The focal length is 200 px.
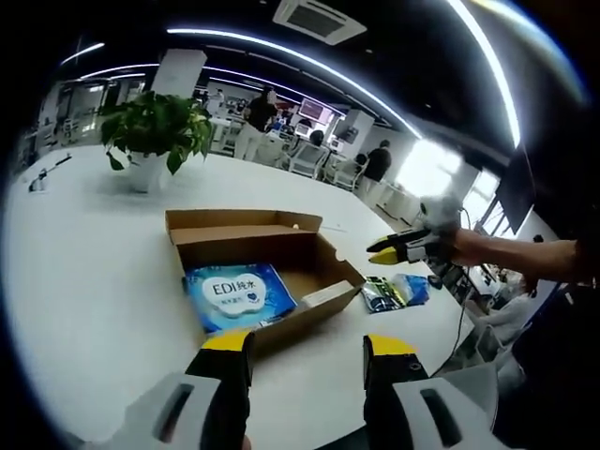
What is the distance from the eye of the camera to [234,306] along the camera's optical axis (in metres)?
0.26

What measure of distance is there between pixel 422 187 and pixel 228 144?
4.44m

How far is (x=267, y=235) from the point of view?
13.34 inches

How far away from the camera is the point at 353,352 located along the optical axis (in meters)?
0.32

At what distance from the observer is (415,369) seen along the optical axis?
0.213 ft

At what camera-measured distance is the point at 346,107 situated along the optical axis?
500.8cm

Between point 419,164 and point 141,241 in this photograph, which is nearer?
point 141,241

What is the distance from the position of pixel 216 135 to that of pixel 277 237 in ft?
11.06

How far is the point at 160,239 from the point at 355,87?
4.80 meters

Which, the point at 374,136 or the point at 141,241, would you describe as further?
the point at 374,136

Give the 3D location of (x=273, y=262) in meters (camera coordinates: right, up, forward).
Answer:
(-0.072, -0.035, 0.391)

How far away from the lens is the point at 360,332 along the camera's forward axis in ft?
1.18

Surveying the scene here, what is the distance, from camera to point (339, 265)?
1.278 feet

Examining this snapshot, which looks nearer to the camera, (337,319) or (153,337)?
(153,337)

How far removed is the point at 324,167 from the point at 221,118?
3.09 meters

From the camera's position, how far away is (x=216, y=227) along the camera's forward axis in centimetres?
41.0

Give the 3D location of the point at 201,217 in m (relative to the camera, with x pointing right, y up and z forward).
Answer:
(-0.235, 0.059, 0.380)
